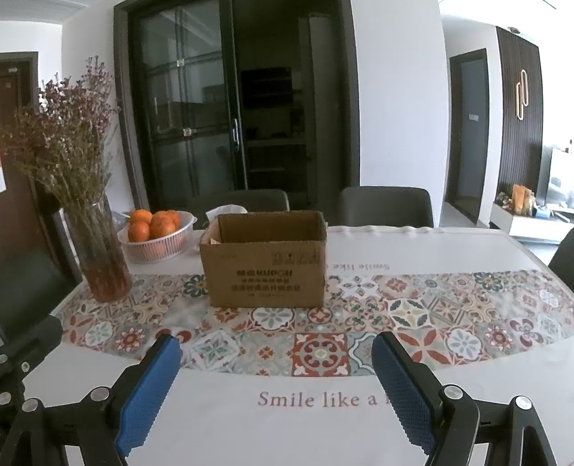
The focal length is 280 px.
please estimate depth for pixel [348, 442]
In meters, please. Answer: 0.28
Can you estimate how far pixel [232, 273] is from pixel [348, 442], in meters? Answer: 0.36
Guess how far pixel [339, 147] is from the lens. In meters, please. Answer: 1.81
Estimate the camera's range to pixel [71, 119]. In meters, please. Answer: 0.40
